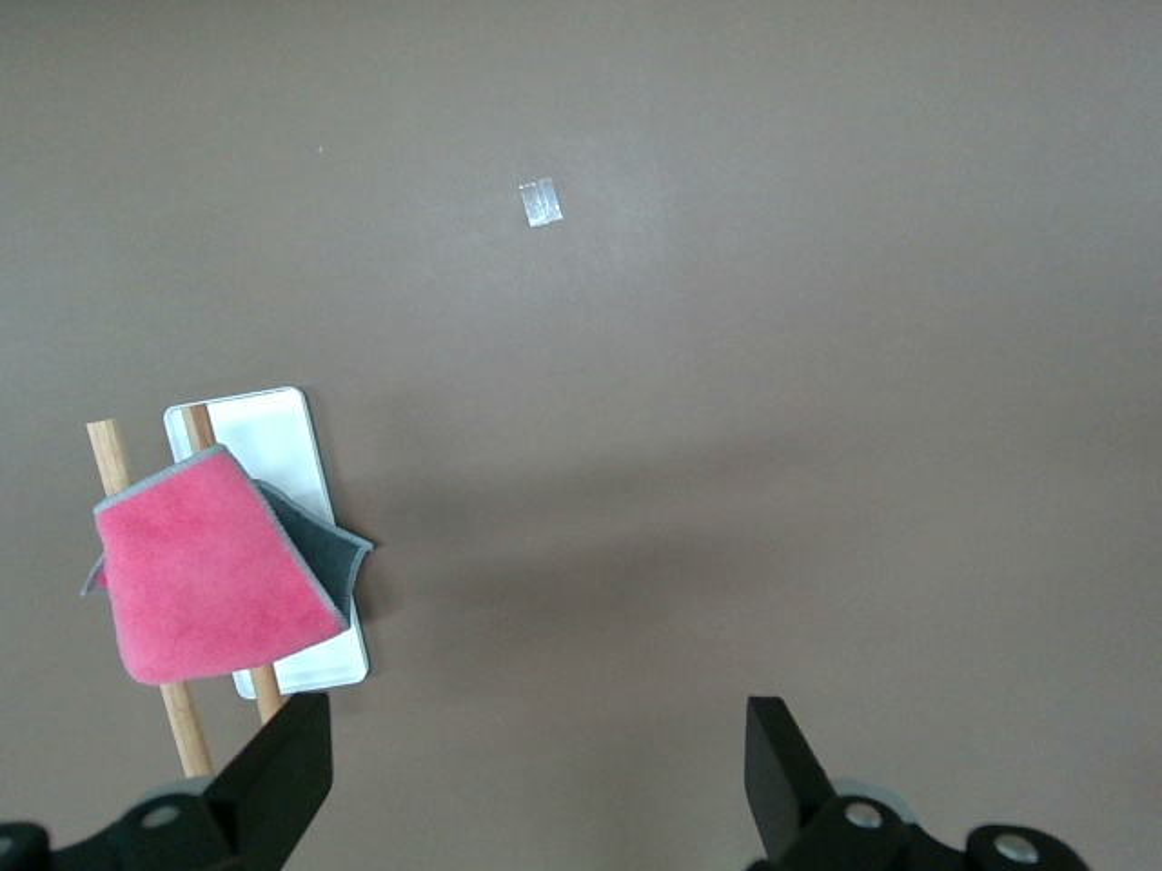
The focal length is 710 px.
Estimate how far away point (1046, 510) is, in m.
0.545
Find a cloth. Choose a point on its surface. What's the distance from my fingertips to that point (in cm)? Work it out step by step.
Where the fingertips would meet: at (542, 709), depth ~ 16.4 cm
Cloth: at (209, 585), depth ~ 42.4 cm
Ahead = object depth - fingertip depth = 42.4 - 16.4 = 26.0 cm
Right of the fingertips ~ -21.9 cm
Down from the fingertips ~ 2.4 cm
Straight-line distance = sqrt(ahead**2 + right**2 + down**2) = sqrt(26.0**2 + (-21.9)**2 + 2.4**2) = 34.1 cm
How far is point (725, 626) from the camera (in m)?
0.559
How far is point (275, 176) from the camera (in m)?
0.501
